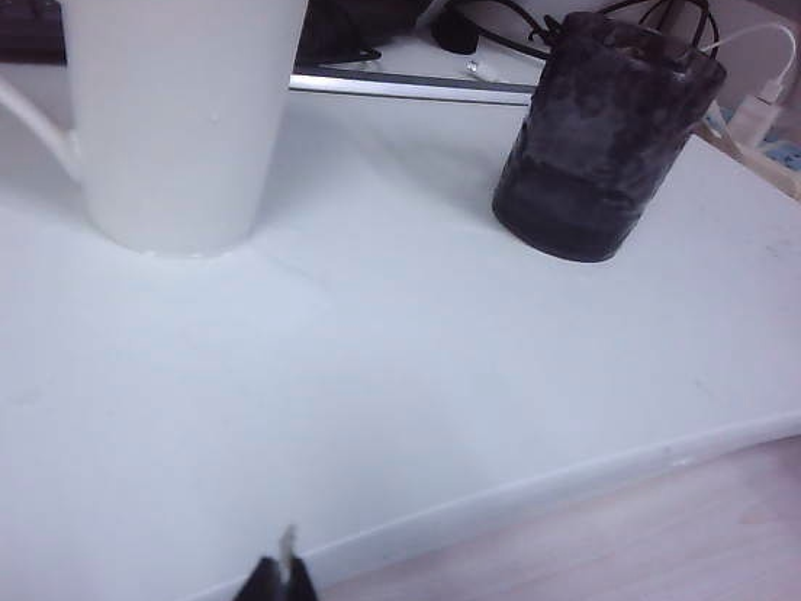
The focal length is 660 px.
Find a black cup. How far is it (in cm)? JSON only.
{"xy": [605, 132], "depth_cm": 28.8}
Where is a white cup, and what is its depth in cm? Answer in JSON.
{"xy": [185, 97], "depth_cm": 21.6}
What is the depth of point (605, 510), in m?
0.219
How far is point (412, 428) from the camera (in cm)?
22.0
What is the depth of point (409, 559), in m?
0.186
